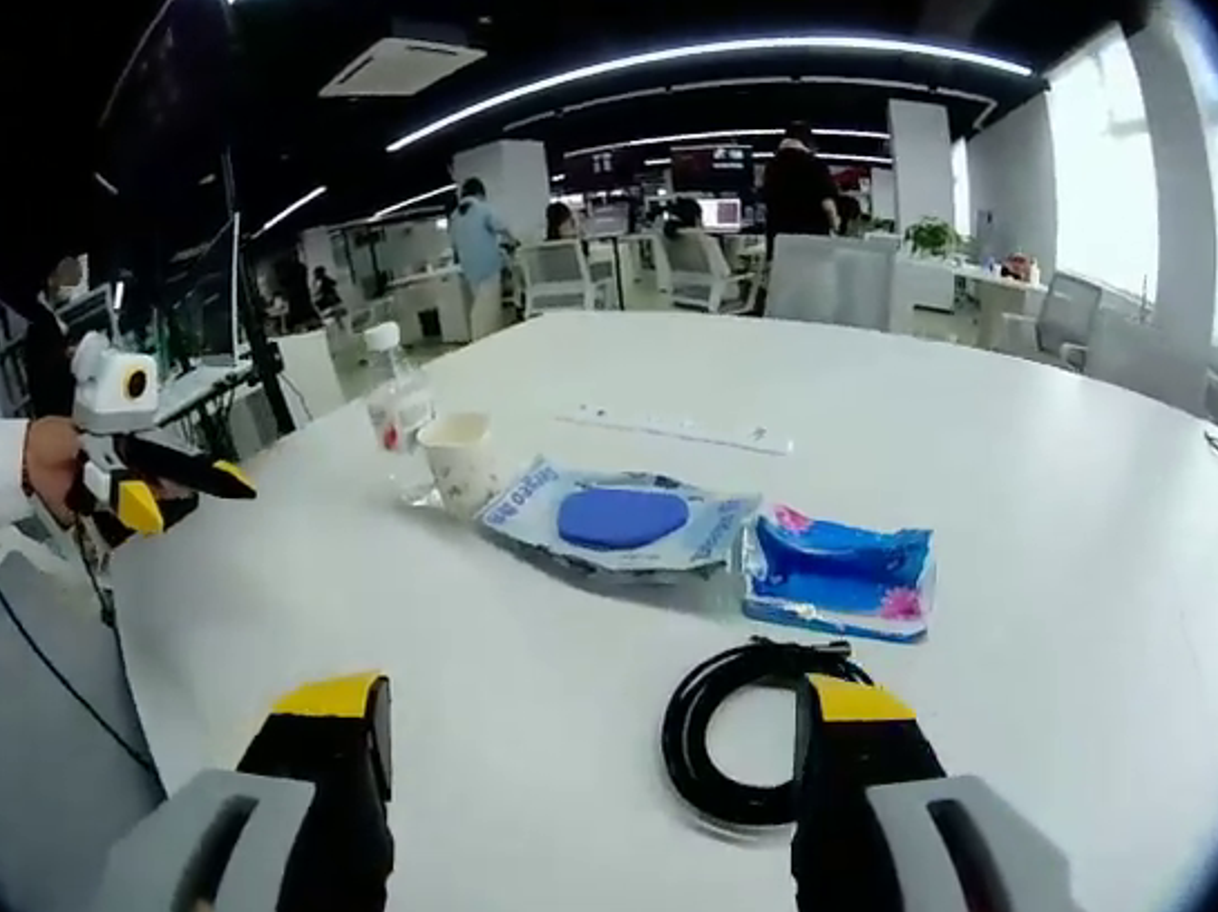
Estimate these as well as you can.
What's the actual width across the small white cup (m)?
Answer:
about 0.051 meters
